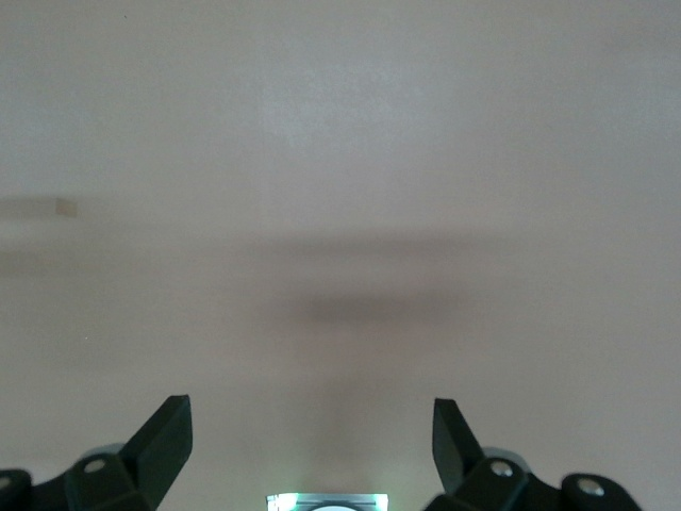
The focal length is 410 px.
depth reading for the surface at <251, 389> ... 622 mm.
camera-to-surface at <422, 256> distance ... 570 mm.
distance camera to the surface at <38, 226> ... 572 mm.
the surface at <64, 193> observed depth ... 561 mm.
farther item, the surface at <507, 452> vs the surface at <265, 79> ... The surface at <507, 452>.
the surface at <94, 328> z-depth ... 606 mm.
